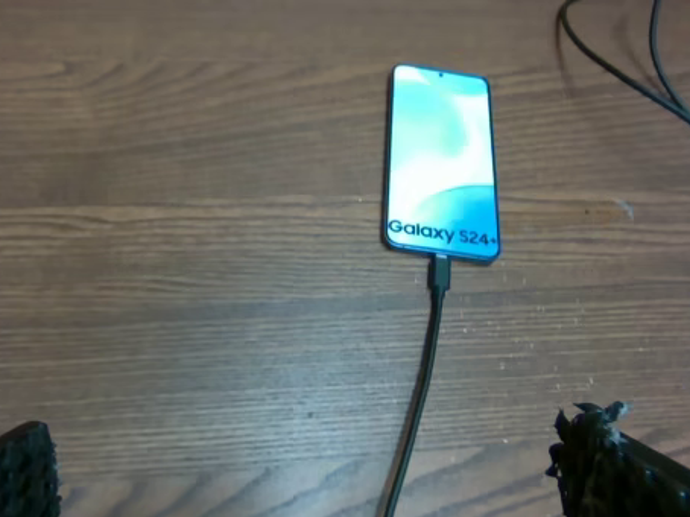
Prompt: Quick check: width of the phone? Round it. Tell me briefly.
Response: About 0.08 m across.

